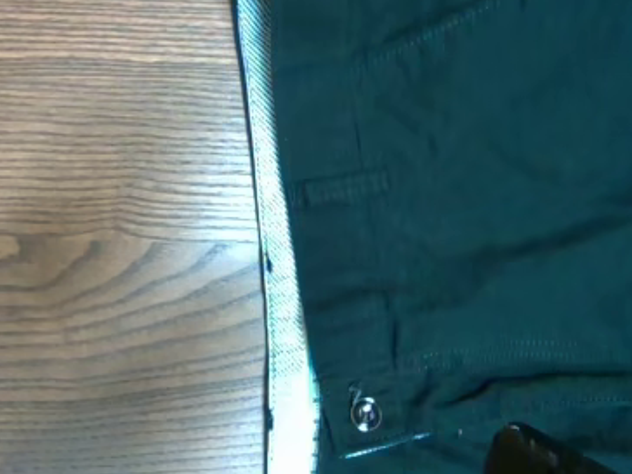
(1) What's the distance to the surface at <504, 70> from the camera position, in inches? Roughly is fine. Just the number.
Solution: 12
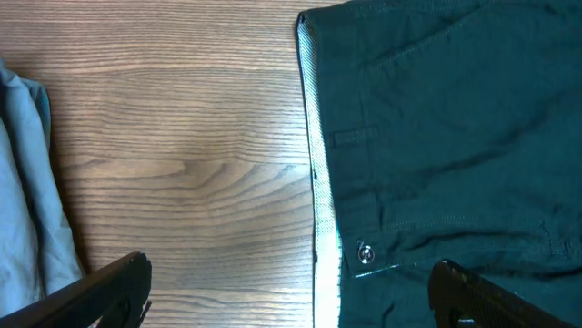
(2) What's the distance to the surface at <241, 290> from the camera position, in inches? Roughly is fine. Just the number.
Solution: 11
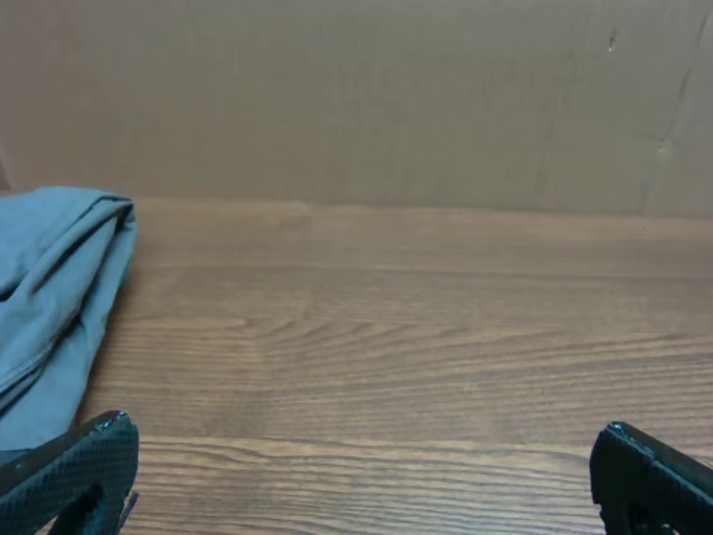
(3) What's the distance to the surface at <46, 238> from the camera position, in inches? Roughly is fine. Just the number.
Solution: 14
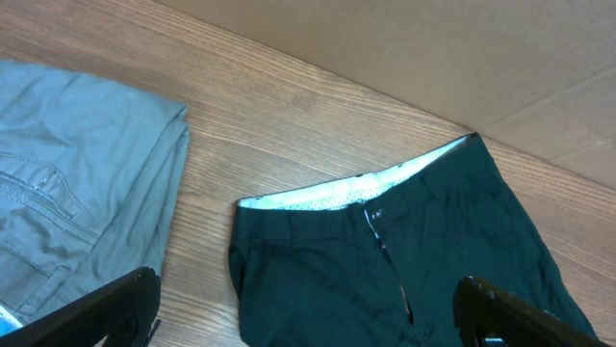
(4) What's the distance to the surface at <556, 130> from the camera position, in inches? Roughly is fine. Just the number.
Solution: 19
